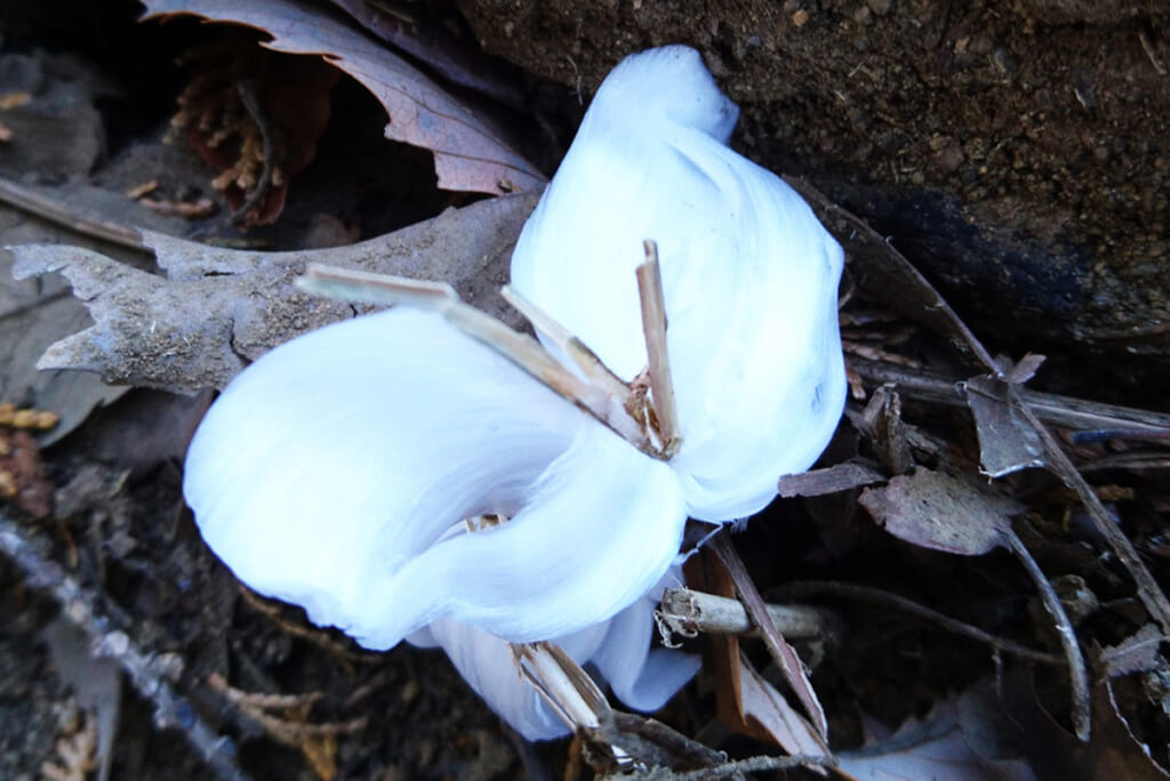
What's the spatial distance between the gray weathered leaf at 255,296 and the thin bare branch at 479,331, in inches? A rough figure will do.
2 in
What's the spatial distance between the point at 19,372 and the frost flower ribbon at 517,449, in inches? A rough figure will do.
4 in
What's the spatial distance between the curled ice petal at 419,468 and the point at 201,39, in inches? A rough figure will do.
5 in
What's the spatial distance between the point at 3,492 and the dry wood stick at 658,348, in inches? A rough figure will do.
5 in
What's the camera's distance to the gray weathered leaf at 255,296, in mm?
167 mm
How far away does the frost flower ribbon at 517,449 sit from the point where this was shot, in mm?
135 mm
